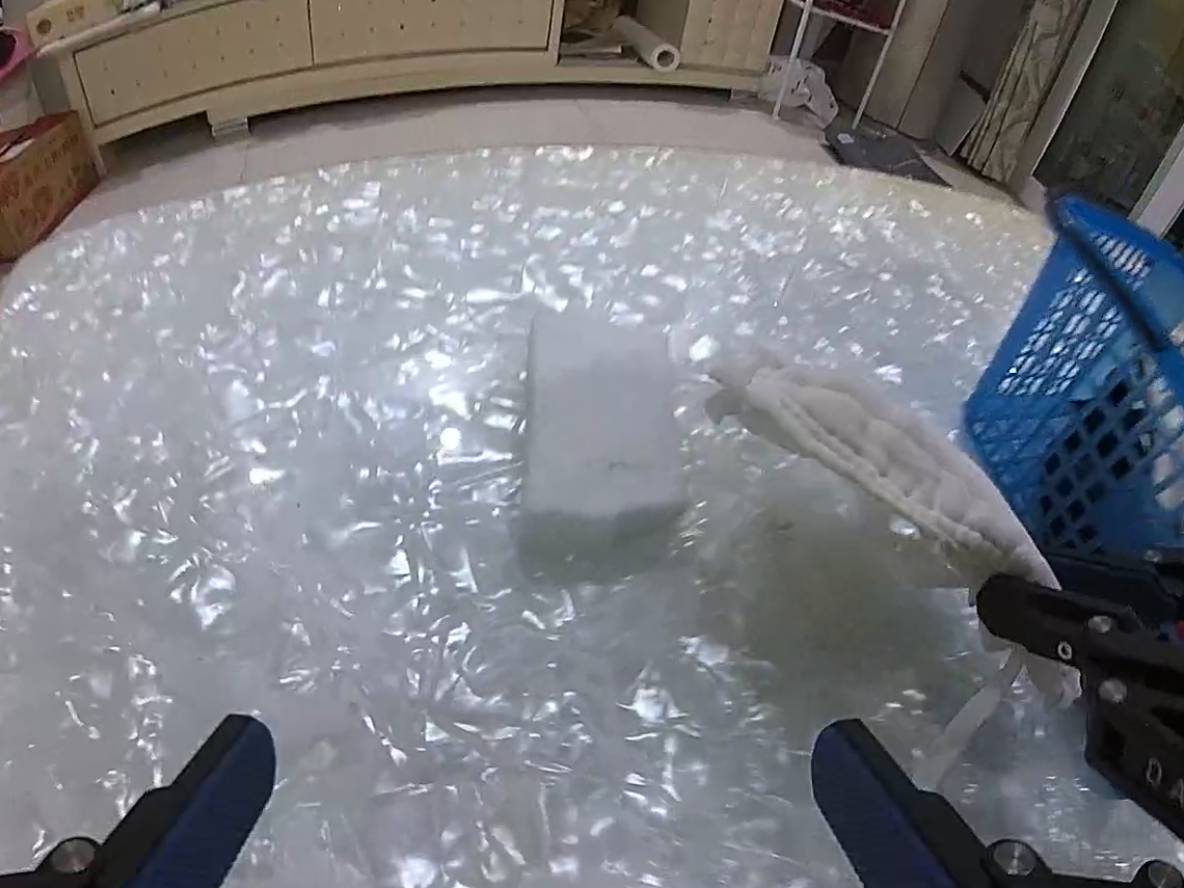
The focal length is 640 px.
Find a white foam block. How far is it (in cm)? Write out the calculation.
Position in the image: (607, 467)
Edge pixels: (526, 429), (680, 435)
Apparent size = √((680 - 526)² + (435 - 429)²) = 154 px
Physical size ≈ 5.6 cm
Distance from the camera = focal length · physical size / apparent size = 640 · 5.6 / 154 = 23.3 cm
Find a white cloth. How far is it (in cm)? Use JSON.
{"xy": [837, 420], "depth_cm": 18.8}
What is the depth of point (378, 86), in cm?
115.0
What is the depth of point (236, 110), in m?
1.08
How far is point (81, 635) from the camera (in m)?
0.19
